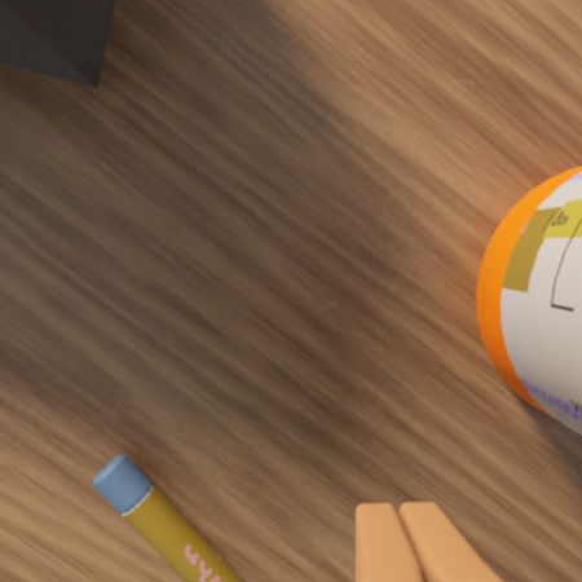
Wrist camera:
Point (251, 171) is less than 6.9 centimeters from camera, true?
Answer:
no
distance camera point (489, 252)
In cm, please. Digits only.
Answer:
13.9
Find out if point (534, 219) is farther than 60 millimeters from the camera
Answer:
yes
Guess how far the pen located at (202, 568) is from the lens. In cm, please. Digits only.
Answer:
13.5
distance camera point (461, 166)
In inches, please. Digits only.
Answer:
5.5
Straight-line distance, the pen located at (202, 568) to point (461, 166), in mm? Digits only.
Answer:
109
